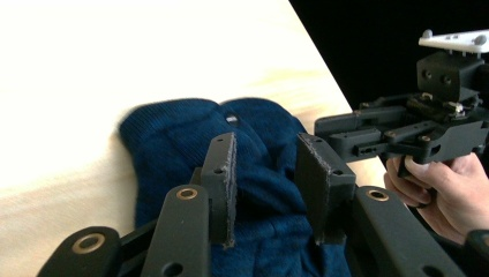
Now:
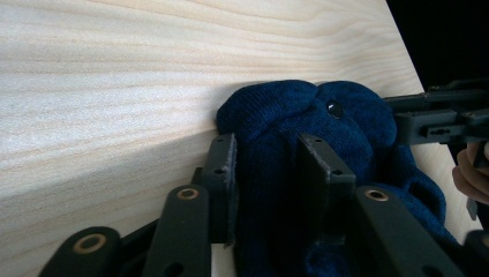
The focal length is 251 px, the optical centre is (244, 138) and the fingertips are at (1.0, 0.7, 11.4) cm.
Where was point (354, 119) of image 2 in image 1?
[251, 127]
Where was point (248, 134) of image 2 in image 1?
[139, 139]
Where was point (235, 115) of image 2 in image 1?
[130, 126]
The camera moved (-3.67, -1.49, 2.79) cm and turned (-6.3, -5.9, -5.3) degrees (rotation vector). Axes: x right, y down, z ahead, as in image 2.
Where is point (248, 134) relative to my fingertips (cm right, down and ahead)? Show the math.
Match in image 1: (139, 139)
Lens distortion: small
Corrected for the turn = (139, 139) rotated by (6.3, 5.9, 5.3) degrees = (169, 104)
Disparity in x = 169 − 248 = -79 px
Pixels from centre = 169 − 244 = -75 px
Depth = (focal length × move right − pixels from centre × move ahead) ÷ disparity = (251 × (-3.67) − (-75) × 2.79) ÷ (-79) = (-921.17 − (-209.25)) ÷ (-79) = -711.92 ÷ (-79) = 9.0 cm
Right of the camera = (x − centre x) × depth ÷ focal length = (248 − 244) × 9.0 ÷ 251 = 0.1 cm
Down from the camera = (y − centre y) × depth ÷ focal length = (134 − 138) × 9.0 ÷ 251 = -0.1 cm
From the fingertips = (right, down, depth) − fingertips = (0.1, -0.1, 9.0) − (1.0, 0.7, 11.4) = (-0.9, -0.8, -2.4) cm
Between the fingers? maybe
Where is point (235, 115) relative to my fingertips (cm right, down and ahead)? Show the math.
Match in image 1: (130, 126)
Lens distortion: small
Corrected for the turn = (130, 126) rotated by (6.3, 5.9, 5.3) degrees = (161, 90)
Disparity in x = 161 − 235 = -74 px
Pixels from centre = 161 − 244 = -83 px
Depth = (focal length × move right − pixels from centre × move ahead) ÷ disparity = (251 × (-3.67) − (-83) × 2.79) ÷ (-74) = (-921.17 − (-231.57)) ÷ (-74) = -689.6 ÷ (-74) = 9.3 cm
Right of the camera = (x − centre x) × depth ÷ focal length = (235 − 244) × 9.3 ÷ 251 = -0.3 cm
Down from the camera = (y − centre y) × depth ÷ focal length = (115 − 138) × 9.3 ÷ 251 = -0.9 cm
From the fingertips = (right, down, depth) − fingertips = (-0.3, -0.9, 9.3) − (1.0, 0.7, 11.4) = (-1.3, -1.6, -2.1) cm
Between the fingers? no
